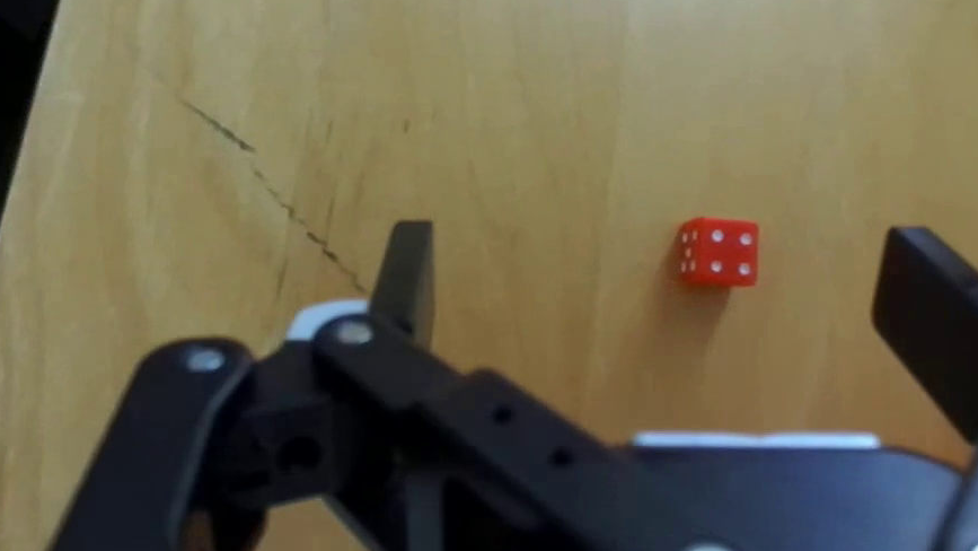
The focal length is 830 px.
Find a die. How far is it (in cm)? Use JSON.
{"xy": [719, 251], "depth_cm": 20.1}
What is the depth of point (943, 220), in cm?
22.3
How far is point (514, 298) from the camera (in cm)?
20.7
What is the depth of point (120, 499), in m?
0.08
